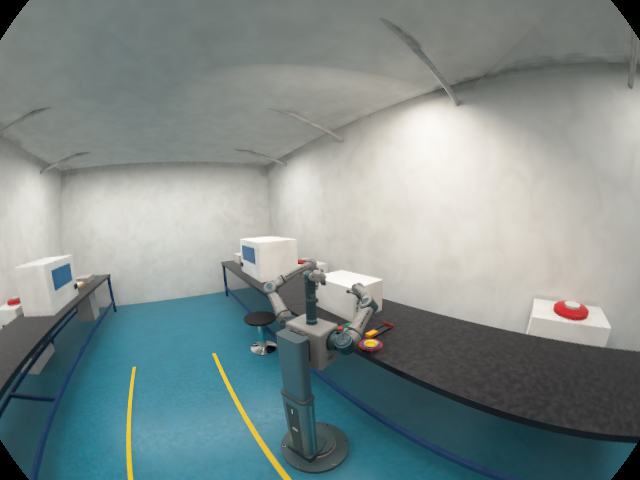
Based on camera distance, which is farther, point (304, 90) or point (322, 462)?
point (304, 90)

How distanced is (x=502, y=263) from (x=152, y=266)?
6.376m

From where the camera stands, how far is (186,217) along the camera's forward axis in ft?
15.813

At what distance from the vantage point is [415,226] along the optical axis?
2.644 m

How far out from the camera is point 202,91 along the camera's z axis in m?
2.008

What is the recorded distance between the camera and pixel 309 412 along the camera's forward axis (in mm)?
1060

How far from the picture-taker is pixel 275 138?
398.4 centimetres

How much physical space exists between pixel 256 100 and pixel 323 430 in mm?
3583

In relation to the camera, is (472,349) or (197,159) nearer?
(472,349)

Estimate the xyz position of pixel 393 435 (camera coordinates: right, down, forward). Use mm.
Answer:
(615, 1636, 1335)

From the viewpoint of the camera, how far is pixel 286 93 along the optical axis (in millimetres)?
2369

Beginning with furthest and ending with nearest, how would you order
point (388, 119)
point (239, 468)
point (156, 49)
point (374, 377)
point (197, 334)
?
point (197, 334) > point (388, 119) > point (374, 377) > point (156, 49) > point (239, 468)

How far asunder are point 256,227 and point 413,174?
14.578 feet

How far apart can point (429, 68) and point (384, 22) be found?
67.8 centimetres

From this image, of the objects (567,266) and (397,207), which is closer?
(567,266)

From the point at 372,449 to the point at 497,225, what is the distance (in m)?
2.341

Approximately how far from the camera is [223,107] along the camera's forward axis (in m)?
2.507

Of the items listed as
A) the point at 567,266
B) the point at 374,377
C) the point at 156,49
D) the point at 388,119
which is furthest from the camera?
the point at 388,119

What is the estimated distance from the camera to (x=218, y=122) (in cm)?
294.6

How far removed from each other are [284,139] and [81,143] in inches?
155.70

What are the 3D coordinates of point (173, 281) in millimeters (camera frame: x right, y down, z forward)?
(-3563, 1009, 4678)

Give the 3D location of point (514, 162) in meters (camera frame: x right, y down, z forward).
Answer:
(1.909, -0.760, 1.562)

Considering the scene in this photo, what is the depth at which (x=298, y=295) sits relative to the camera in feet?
8.821
